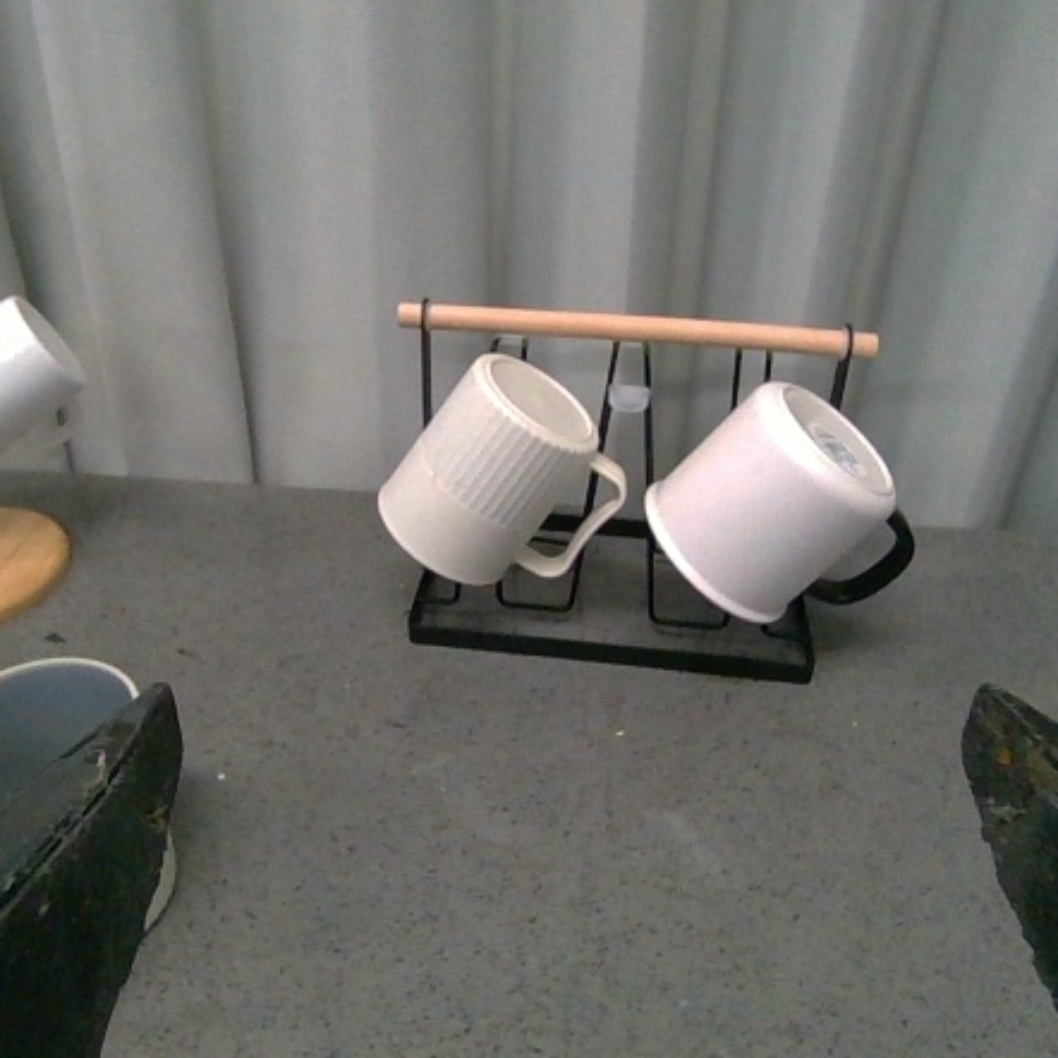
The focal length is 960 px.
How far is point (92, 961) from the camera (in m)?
0.080
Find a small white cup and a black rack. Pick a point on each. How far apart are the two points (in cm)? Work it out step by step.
Small white cup: at (508, 446), depth ~ 45.6 cm
Black rack: at (669, 628), depth ~ 55.2 cm
Gap in the image plane ~ 13.9 cm
Depth gap = 55.2 - 45.6 = 9.6 cm
Distance = sqrt(gap in the image plane**2 + depth gap**2) = sqrt(13.9**2 + 9.6**2) = 16.9 cm
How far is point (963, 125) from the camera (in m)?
0.561
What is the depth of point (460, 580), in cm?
49.8
